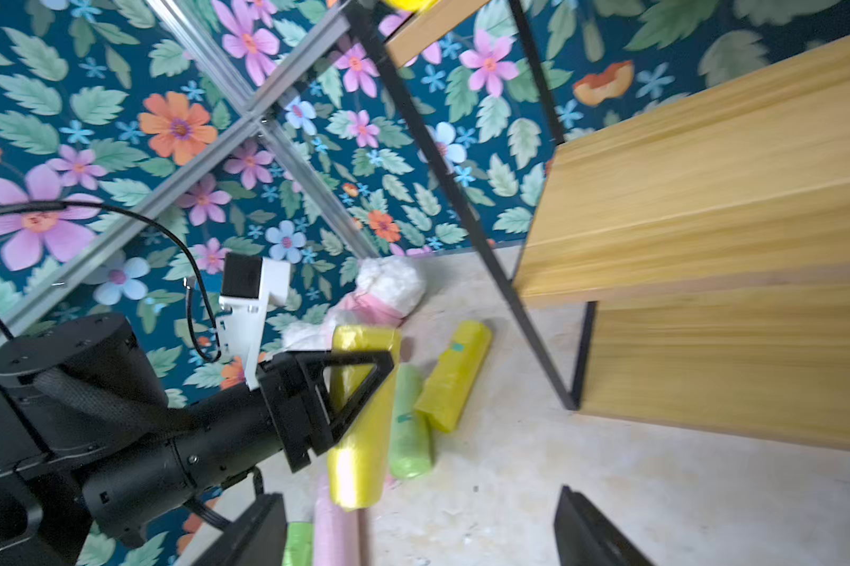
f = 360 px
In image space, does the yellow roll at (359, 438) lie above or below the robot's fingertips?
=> above
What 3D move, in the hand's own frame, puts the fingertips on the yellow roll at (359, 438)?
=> left by 0.038 meters; down by 0.103 meters; forward by 0.126 meters
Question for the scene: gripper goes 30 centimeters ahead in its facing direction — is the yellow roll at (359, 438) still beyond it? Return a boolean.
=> false
